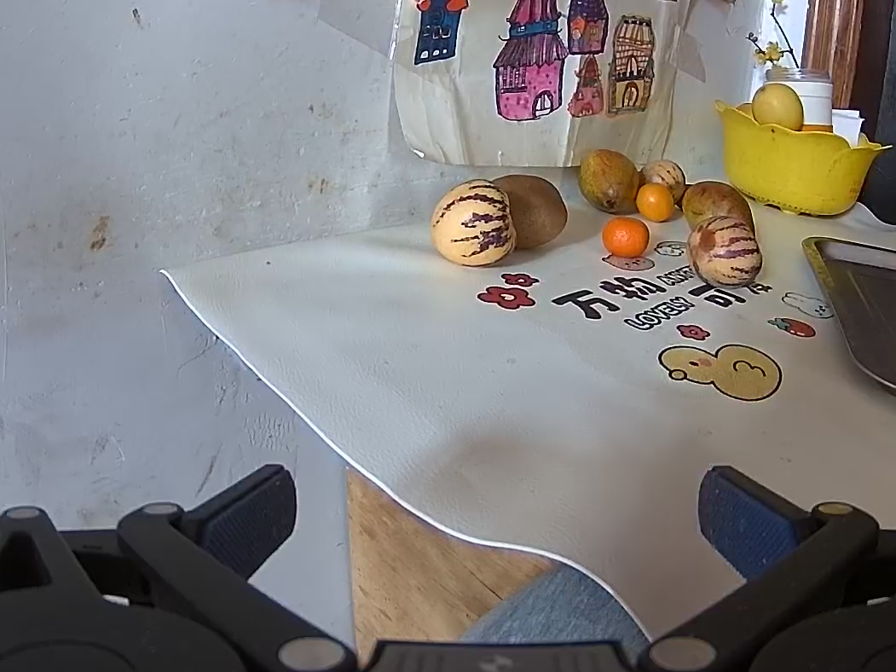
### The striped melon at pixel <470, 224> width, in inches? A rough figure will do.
2 in

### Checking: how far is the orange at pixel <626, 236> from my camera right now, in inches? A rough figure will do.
17 in

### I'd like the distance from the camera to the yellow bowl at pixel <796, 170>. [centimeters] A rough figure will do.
61 cm

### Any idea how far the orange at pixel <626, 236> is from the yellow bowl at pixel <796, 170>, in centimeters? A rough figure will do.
31 cm

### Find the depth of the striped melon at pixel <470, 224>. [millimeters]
363 mm

